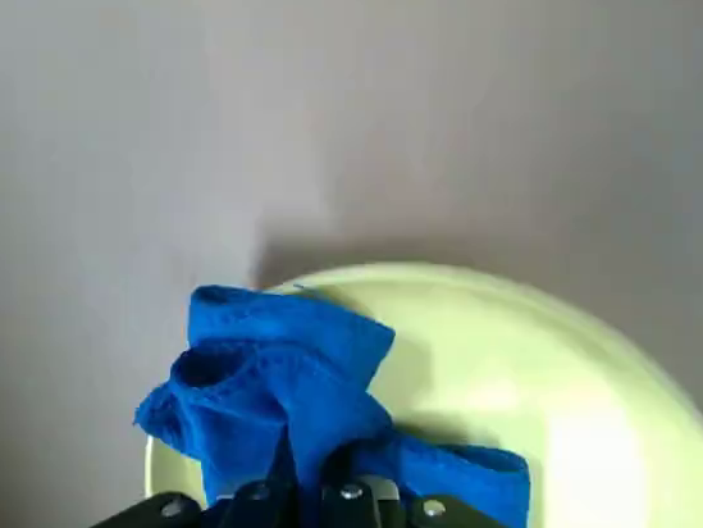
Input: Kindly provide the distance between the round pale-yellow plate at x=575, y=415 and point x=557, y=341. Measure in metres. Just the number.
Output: 0.025
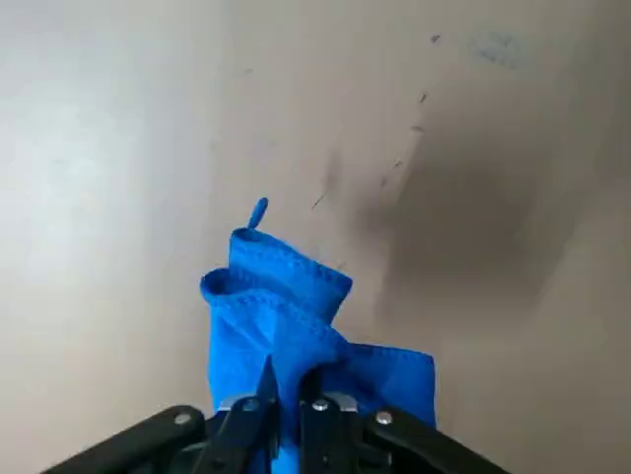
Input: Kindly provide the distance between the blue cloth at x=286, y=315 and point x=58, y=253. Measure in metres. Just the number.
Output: 0.255
